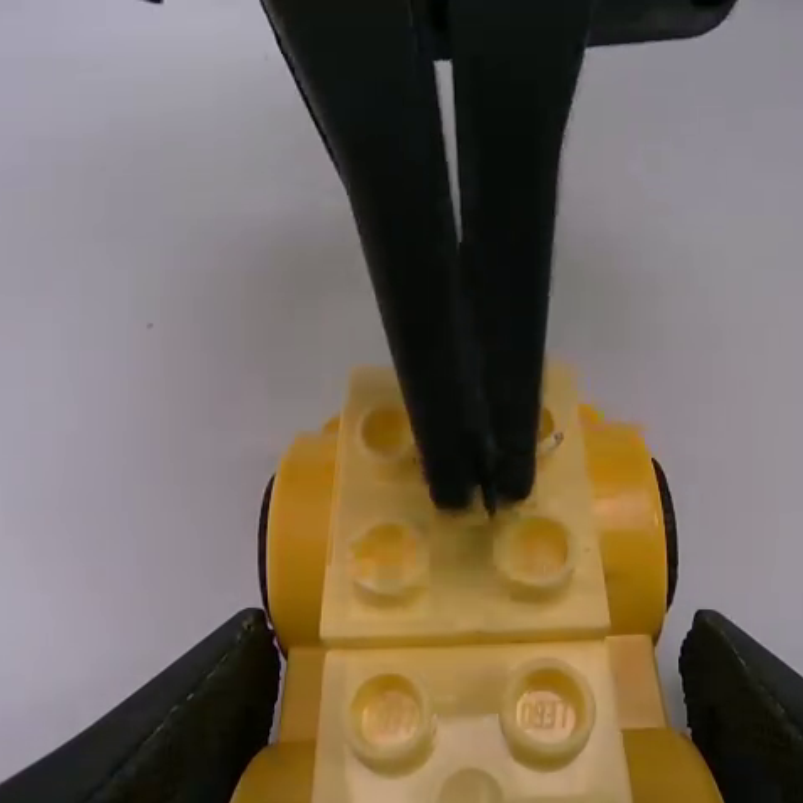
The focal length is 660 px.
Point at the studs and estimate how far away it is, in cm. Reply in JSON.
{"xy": [536, 549], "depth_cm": 7.8}
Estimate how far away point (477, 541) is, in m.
0.08
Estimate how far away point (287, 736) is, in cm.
8.2
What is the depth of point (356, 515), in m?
0.08
